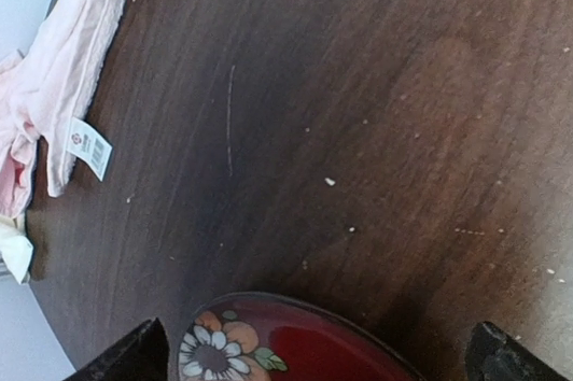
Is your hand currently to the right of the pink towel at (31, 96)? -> Yes.
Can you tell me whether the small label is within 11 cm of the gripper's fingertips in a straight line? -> No.
